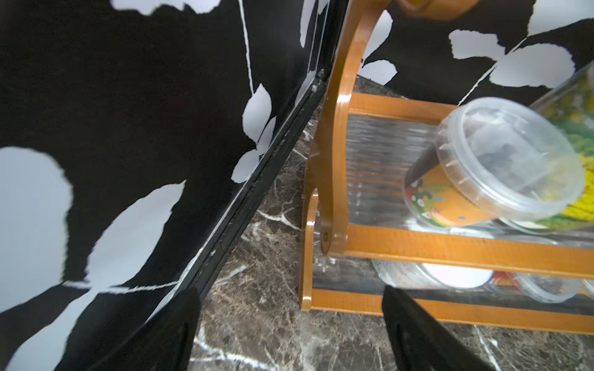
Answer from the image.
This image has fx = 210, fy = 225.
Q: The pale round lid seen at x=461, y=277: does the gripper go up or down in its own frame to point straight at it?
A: It's down in the gripper's frame.
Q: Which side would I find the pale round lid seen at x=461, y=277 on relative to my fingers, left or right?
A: The answer is right.
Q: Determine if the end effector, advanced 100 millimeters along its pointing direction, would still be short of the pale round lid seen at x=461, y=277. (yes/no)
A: No
